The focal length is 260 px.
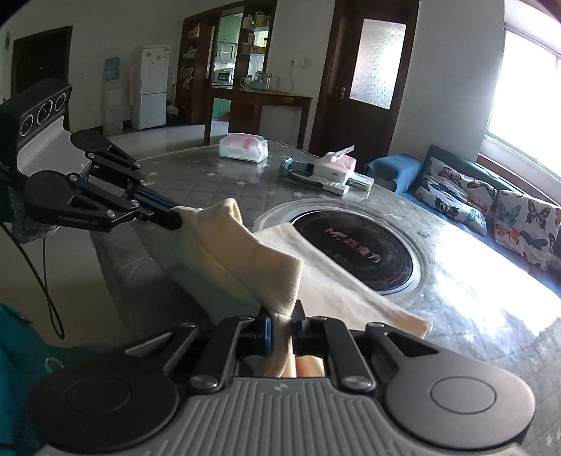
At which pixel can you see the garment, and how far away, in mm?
(245,260), 158 mm

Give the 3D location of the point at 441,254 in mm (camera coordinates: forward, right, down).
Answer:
(463, 330, 23)

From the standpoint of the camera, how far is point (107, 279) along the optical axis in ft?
0.95

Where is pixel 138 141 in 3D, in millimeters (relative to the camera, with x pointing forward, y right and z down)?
(2992, -1953, -1385)

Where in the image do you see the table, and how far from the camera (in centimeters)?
(210, 175), 59.4 centimeters

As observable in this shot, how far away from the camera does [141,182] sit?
0.22 meters

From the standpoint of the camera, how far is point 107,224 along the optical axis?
0.569 feet

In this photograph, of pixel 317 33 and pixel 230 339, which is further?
pixel 317 33

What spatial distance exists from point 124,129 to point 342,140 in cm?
361.6

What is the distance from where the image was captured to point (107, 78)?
283.3 cm

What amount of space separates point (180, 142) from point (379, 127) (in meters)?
2.41

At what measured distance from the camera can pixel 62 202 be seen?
0.15 metres

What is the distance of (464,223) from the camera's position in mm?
1421

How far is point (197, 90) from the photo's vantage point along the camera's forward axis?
3714 mm

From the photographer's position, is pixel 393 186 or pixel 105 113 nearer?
pixel 393 186

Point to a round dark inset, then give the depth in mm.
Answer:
(361, 253), 431 mm

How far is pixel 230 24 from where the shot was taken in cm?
326.8

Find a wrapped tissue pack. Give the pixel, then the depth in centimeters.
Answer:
(244, 147), 68.5 centimeters

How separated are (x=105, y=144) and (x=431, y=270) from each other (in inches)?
20.47

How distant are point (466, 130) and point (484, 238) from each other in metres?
0.93

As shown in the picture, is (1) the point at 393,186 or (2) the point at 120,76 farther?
(2) the point at 120,76
